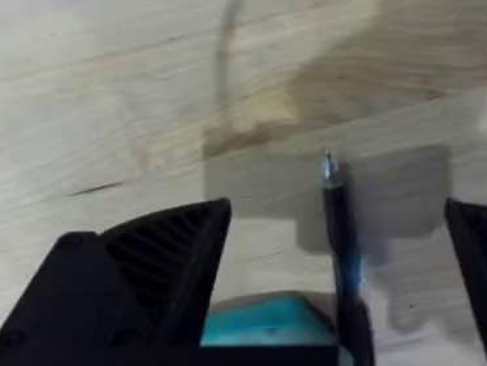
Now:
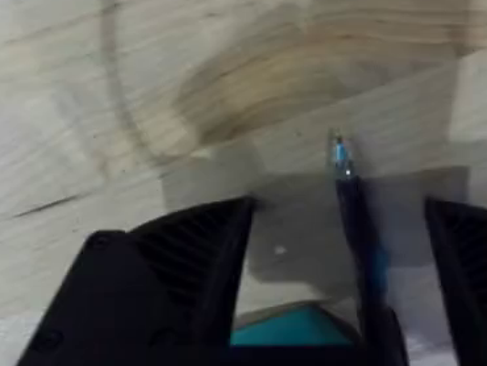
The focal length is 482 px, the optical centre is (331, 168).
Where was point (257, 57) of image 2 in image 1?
[271, 86]
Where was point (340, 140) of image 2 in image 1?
[329, 157]
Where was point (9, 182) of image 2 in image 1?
[69, 167]
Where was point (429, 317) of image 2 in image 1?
[395, 316]
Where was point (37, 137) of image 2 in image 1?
[96, 133]
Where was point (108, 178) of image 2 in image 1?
[145, 171]
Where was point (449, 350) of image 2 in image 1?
[410, 348]
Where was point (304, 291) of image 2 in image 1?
[292, 282]
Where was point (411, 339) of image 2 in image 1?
[378, 334]
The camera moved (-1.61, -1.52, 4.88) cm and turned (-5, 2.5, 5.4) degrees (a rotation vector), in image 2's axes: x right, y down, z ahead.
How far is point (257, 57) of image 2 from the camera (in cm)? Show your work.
In image 1: (271, 86)
Lens distortion: small
Without the rotation = (271, 86) rotated by (5, -2.5, -5.4) degrees = (239, 49)
Shift in x = 239 - 257 = -18 px
Pixels from centre = 239 - 331 = -92 px
Depth = (focal length × move right - pixels from centre × move ahead) / shift = (482 × (-1.61) - (-92) × 4.88) / (-18) = (-776.02 - (-448.96)) / (-18) = -327.06 / (-18) = 18.2 cm
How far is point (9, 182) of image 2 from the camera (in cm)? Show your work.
In image 1: (69, 167)
Lens distortion: small
Without the rotation = (69, 167) rotated by (5, -2.5, -5.4) degrees = (40, 151)
Shift in x = 40 - 9 = 31 px
Pixels from centre = 40 - 331 = -291 px
Depth = (focal length × move right - pixels from centre × move ahead) / shift = (482 × (-1.61) - (-291) × 4.88) / 31 = (-776.02 - (-1420.08)) / 31 = 644.06 / 31 = 20.8 cm
